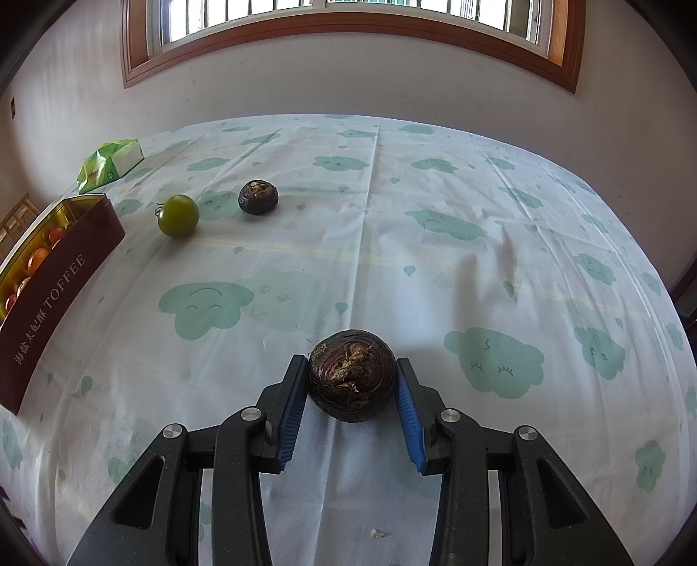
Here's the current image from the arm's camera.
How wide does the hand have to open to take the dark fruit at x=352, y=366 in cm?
3.6 centimetres

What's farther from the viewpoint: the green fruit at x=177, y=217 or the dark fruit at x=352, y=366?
the green fruit

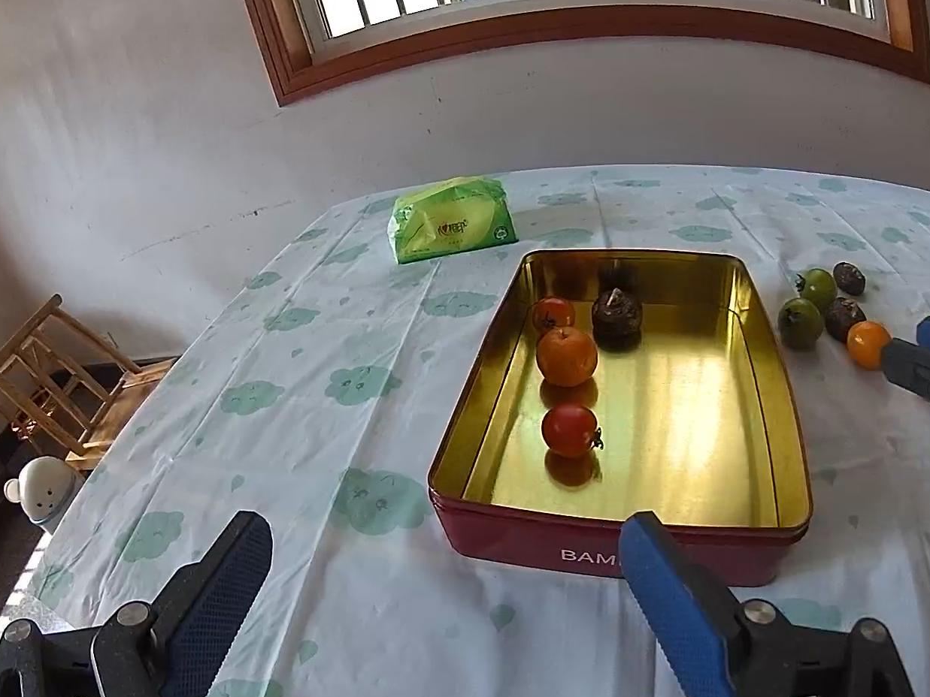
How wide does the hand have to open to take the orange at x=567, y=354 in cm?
4.0 centimetres

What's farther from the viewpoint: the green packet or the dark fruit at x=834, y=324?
the green packet

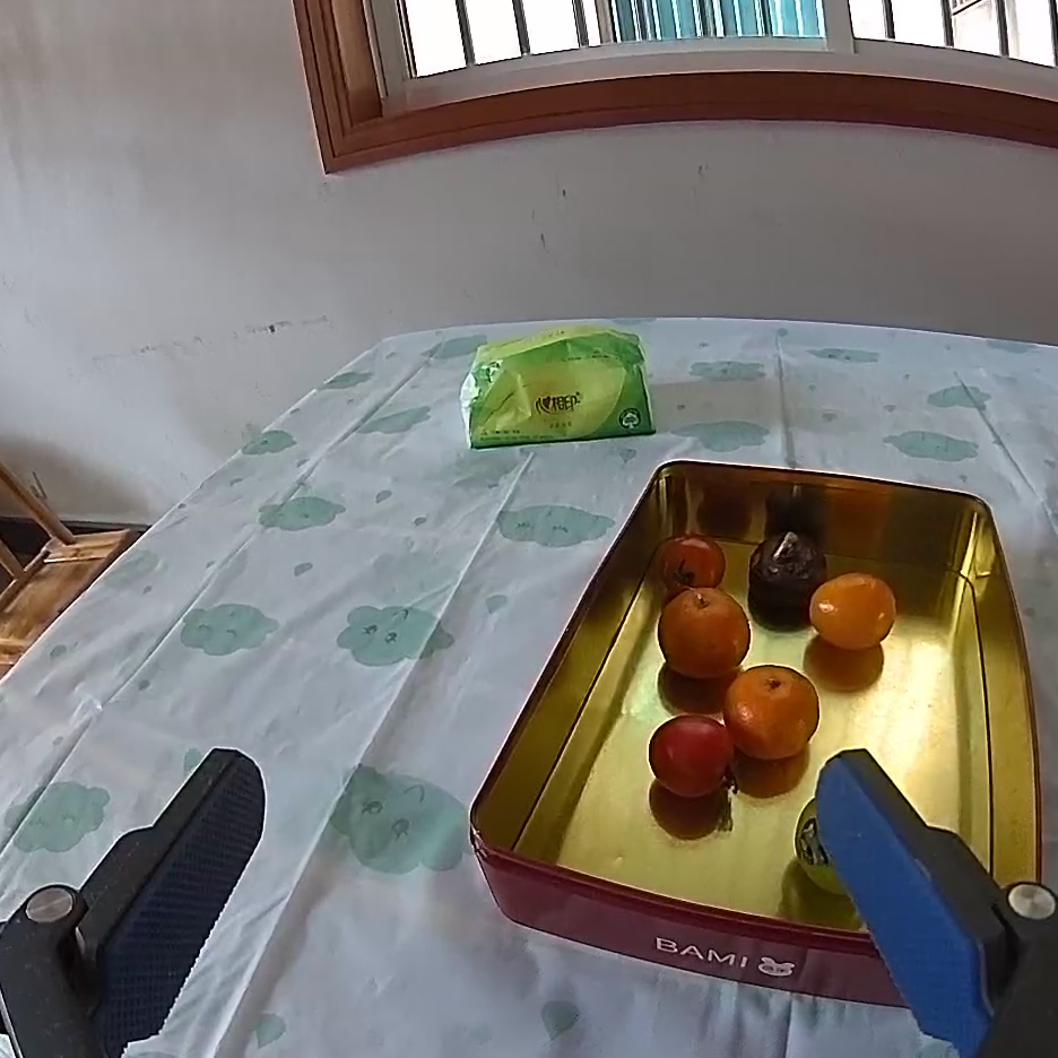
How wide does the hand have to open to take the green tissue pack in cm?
8.1 centimetres

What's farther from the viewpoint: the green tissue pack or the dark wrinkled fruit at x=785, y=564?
the green tissue pack

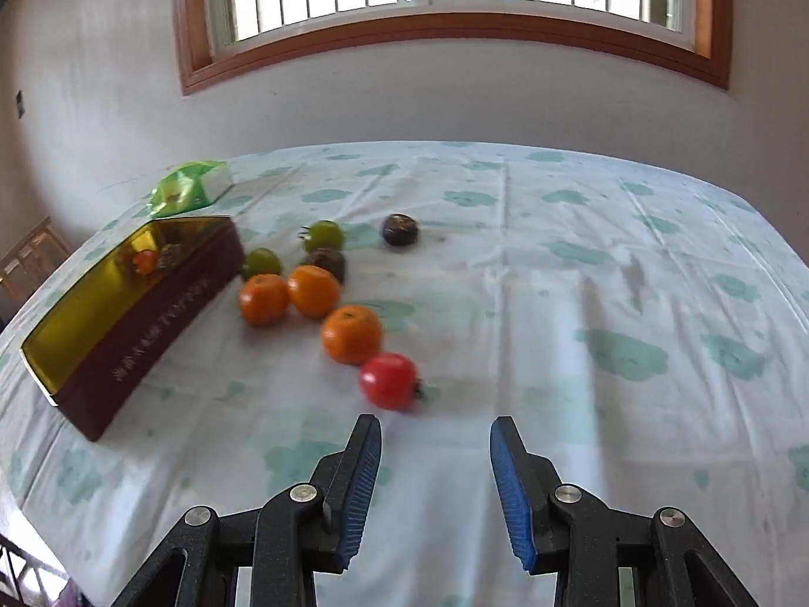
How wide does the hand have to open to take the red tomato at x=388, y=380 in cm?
3.1 centimetres

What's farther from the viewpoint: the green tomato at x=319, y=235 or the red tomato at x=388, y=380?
the green tomato

